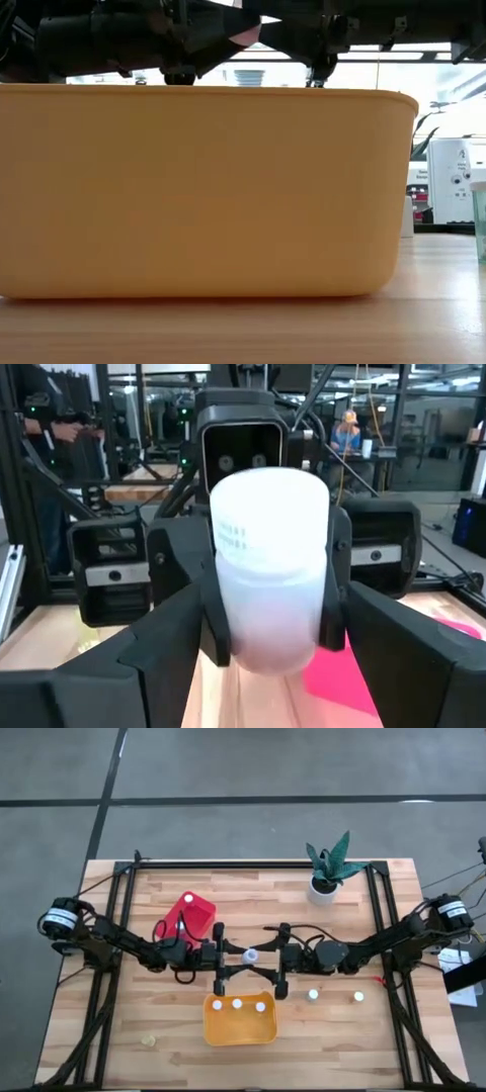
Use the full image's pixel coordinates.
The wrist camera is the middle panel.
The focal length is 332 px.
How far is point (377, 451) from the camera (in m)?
4.080
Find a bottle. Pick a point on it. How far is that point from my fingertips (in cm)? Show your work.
Where the fingertips would meet: at (280, 599), depth: about 10.9 cm
Bottle: at (269, 580), depth: about 8.8 cm
Forward = object depth - fingertip depth = 8.8 - 10.9 = -2.1 cm
Right of the fingertips: about -0.5 cm
Down from the fingertips: about -0.9 cm
Distance = sqrt(forward^2 + right^2 + down^2) = sqrt((-2.1)^2 + (-0.5)^2 + (-0.9)^2) = 2.3 cm
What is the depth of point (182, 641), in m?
0.080
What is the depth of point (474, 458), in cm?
460.3
